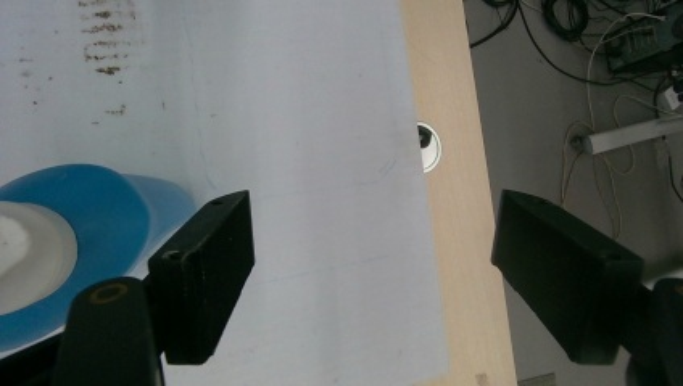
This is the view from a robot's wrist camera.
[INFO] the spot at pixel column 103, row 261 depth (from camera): 124 mm.
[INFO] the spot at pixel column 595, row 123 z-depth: 1323 mm.
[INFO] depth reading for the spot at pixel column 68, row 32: 270 mm.
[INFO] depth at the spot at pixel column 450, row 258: 370 mm.
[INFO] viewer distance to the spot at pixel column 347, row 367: 316 mm.
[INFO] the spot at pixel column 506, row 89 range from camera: 1226 mm.
